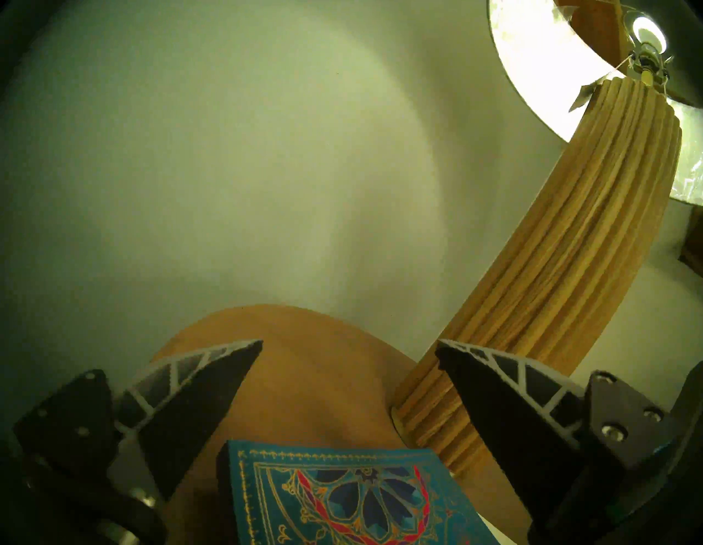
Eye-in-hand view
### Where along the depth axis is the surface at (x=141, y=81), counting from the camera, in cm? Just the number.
24.1

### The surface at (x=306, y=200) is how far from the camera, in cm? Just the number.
43.9

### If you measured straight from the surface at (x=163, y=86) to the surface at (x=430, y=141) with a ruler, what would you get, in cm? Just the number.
46.8

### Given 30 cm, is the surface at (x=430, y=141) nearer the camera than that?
no

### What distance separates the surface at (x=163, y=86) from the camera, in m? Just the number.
0.257

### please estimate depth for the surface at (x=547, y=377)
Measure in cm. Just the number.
6.6

